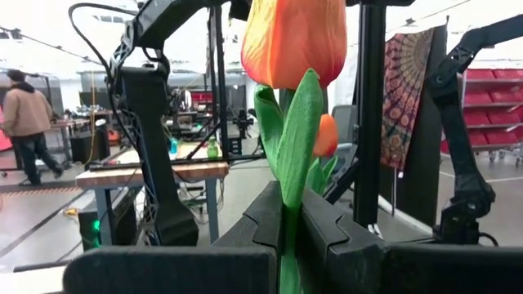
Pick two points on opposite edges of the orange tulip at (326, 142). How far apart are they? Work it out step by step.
Actual size: about 4.2 cm
Opposite edges: (323, 156), (332, 118)
Size in the image = sqrt((332 - 323)^2 + (156 - 118)^2) = 39 px
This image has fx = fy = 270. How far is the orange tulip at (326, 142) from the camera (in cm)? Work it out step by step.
Depth = focal length * actual size / size in the image = 270 * 4.2 / 39 = 29.1 cm
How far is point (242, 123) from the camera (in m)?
2.378
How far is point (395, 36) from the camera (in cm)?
235.5
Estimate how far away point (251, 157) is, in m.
1.611
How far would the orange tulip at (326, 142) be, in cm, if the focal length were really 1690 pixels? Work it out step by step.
Depth = focal length * actual size / size in the image = 1690 * 4.2 / 39 = 182.0 cm
